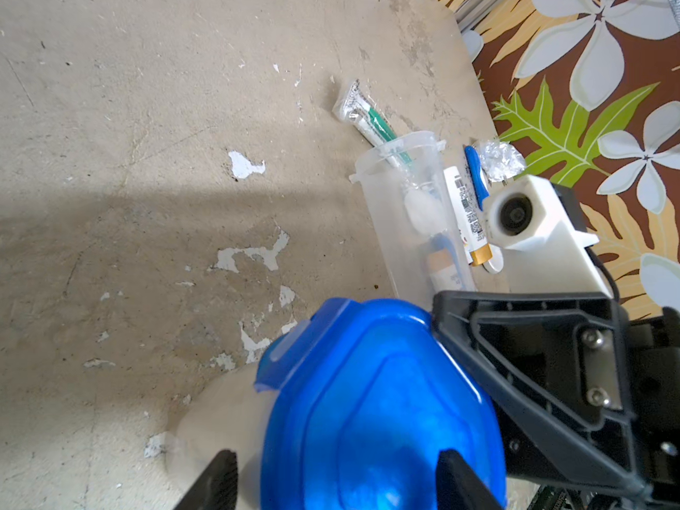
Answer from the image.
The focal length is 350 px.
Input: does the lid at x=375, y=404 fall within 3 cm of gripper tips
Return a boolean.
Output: True
